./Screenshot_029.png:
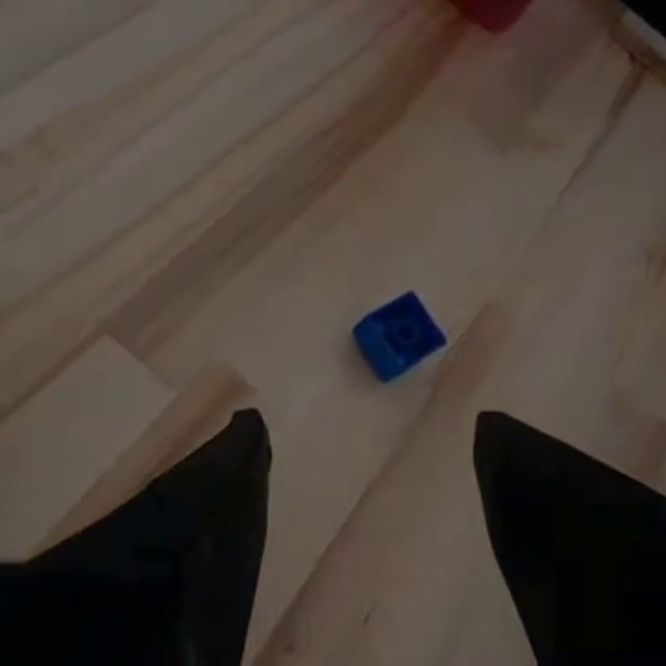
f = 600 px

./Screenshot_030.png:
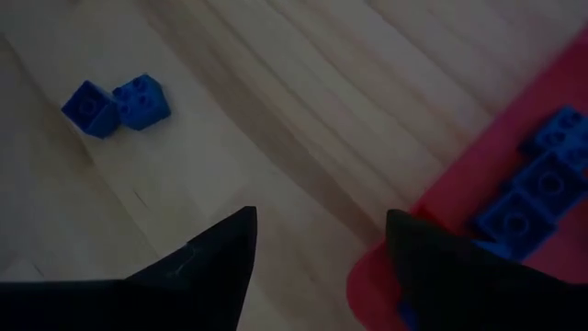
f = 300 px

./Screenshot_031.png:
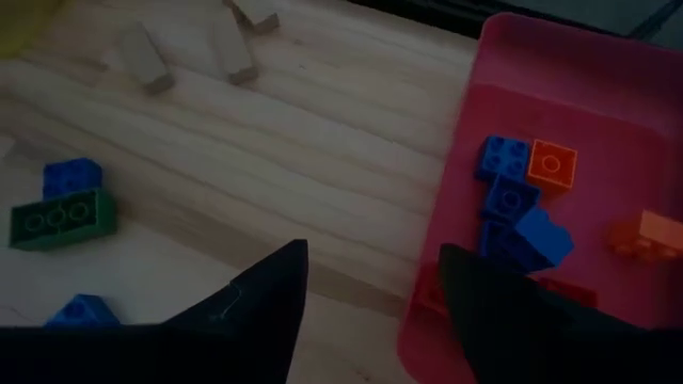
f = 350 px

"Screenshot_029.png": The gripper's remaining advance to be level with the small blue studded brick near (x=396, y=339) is 17.5 cm.
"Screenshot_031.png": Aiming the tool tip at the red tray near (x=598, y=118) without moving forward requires 20.6 cm to the right and 1.3 cm up.
